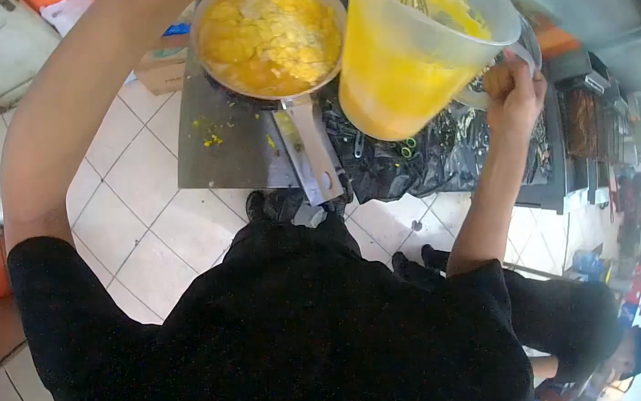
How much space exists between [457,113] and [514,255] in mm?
1639

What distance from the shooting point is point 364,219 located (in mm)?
1642

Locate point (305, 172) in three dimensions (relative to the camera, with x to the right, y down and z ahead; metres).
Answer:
(-0.034, -0.062, 0.635)

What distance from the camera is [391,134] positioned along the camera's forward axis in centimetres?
43.5

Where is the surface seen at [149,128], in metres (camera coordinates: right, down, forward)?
(-0.906, -0.377, 1.258)

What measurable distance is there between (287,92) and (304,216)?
30.74 inches

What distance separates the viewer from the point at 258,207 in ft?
4.45

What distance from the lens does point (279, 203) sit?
1.27 metres

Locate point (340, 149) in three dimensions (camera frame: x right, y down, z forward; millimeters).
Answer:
(52, -129, 706)

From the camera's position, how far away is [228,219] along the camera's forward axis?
1400 millimetres

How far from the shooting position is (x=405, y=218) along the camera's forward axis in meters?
1.67

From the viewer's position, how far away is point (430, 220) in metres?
1.67

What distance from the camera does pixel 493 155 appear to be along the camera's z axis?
307 millimetres

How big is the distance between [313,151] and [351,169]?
23.4 centimetres

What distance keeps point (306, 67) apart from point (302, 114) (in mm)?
99

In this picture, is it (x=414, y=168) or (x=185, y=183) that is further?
(x=414, y=168)

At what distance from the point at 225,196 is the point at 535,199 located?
1561 millimetres

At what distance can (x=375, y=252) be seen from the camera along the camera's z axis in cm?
163.1

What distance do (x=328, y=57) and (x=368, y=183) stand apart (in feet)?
1.12
